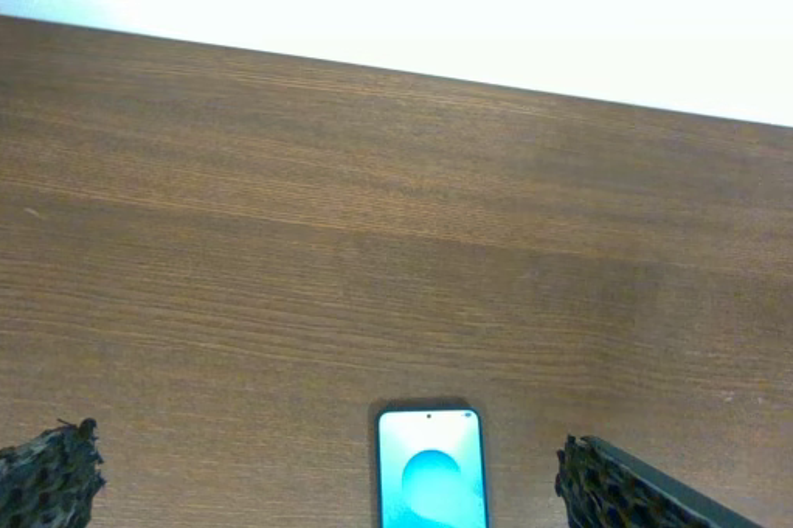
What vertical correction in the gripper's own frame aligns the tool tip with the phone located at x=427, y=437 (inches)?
down: 7.2 inches
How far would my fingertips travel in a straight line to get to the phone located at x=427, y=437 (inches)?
approximately 10.9 inches
